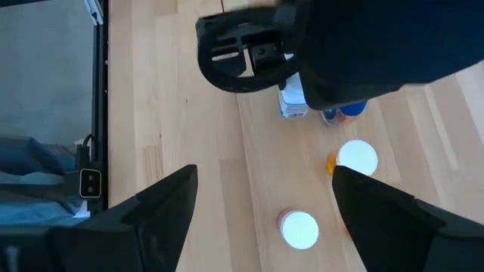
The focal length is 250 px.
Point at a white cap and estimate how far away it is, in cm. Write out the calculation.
Pixel: (299, 230)
Opposite edges: (286, 216), (313, 243)
Span in the image = √((313 - 286)² + (243 - 216)²) = 38 px
Real span ≈ 3.9 cm
Depth = focal length × real span / span in the image = 250 × 3.9 / 38 = 25.7 cm
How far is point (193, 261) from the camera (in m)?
0.374
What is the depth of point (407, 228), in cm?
6.5
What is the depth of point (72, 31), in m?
1.490
